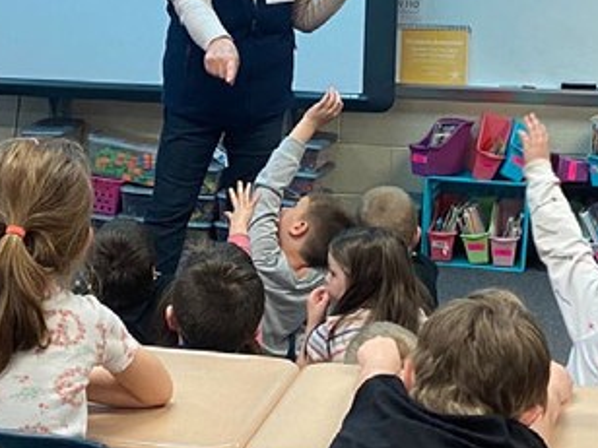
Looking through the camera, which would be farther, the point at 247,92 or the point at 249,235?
the point at 247,92

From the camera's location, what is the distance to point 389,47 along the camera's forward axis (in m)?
5.98

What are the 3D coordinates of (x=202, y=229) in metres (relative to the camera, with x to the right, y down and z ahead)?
(-0.37, 0.02, 5.94)

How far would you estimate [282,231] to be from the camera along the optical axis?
368 cm

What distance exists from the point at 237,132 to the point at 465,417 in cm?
255

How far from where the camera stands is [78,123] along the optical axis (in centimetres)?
637

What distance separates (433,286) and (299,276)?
380mm

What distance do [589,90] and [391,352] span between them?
3889mm

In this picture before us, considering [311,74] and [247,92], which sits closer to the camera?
[247,92]

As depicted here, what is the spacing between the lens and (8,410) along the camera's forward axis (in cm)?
204

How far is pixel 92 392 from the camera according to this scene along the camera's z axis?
7.26 feet

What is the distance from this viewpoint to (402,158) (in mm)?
6200

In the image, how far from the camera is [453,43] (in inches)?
238

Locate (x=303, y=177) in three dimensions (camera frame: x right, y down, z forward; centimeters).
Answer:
(2, -18, 595)

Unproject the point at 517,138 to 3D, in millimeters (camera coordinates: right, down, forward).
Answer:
(803, -315, 5868)

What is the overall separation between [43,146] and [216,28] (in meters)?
1.99

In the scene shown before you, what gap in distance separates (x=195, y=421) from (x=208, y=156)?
2.33 meters

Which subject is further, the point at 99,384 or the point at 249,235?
the point at 249,235

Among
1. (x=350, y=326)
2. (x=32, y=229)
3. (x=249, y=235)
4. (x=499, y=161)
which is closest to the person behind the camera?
(x=32, y=229)

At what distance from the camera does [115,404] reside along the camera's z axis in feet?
7.21

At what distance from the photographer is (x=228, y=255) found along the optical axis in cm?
294

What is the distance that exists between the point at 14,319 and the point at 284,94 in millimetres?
2436

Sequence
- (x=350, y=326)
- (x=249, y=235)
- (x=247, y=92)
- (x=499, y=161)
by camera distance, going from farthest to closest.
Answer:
(x=499, y=161) → (x=247, y=92) → (x=249, y=235) → (x=350, y=326)
